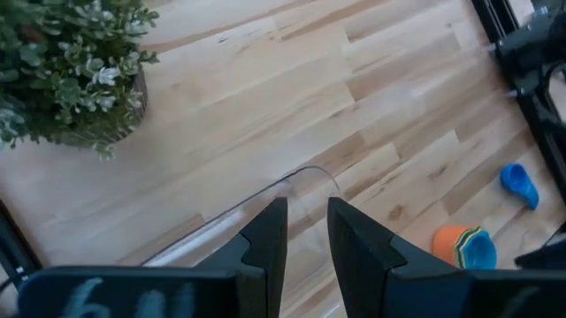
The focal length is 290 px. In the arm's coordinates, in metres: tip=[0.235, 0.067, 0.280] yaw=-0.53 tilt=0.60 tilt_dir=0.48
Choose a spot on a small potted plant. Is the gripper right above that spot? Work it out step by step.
Small potted plant: pixel (73, 92)
Going straight down, the gripper lands at: (218, 206)
Offset right in the image ≈ -0.117 m
Offset up in the image ≈ 0.074 m
Image right, in the arm's axes = (cos(yaw), sin(yaw)) = (cos(-0.53), sin(-0.53)) = (0.863, -0.506)
Image up, in the arm's axes = (-sin(yaw), cos(yaw)) = (0.506, 0.863)
Move = offset right · image right + offset up · image up = -0.117 · (0.863, -0.506) + 0.074 · (0.506, 0.863) = (-0.064, 0.123) m
Target = tip + move = (0.235, 0.067) + (-0.064, 0.123) = (0.171, 0.190) m
Distance to move = √((-0.064)² + 0.123²) = 0.139 m
Lined up (within 0.02 m)? 0.139 ≥ 0.02, so no
